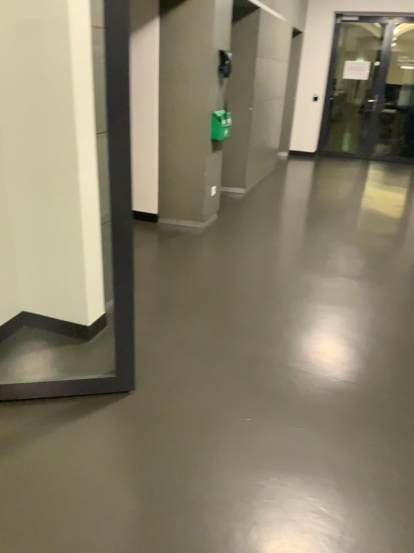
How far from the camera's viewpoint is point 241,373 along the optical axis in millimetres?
2393

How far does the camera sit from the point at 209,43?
3.92 metres

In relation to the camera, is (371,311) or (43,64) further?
(371,311)

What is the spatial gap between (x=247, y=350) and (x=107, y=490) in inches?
45.2

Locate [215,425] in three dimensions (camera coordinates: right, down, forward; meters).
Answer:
(0.04, 0.69, 2.03)

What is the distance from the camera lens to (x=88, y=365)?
7.86 feet

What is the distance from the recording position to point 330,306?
10.3 feet

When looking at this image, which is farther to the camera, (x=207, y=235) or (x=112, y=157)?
(x=207, y=235)

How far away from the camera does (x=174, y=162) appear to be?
4348 mm

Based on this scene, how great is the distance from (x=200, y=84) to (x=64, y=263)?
92.0 inches

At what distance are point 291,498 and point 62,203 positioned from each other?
1.69m

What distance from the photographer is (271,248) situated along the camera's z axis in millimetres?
4109

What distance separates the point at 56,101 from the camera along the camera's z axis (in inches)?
83.5

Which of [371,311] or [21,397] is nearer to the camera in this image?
[21,397]

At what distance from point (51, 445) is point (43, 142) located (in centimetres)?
139

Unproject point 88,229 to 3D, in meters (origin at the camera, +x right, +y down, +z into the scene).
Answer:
(-0.64, -0.22, 2.48)

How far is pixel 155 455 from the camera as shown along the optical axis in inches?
72.9

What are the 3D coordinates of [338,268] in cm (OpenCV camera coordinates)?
(109, -2, 376)

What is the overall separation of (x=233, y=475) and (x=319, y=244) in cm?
284

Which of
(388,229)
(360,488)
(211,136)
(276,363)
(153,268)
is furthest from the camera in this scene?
(388,229)

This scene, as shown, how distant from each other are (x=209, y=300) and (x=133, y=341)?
0.72 metres

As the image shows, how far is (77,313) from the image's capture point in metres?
2.61

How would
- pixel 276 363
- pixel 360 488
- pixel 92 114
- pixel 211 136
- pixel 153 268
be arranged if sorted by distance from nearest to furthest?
pixel 360 488, pixel 92 114, pixel 276 363, pixel 153 268, pixel 211 136
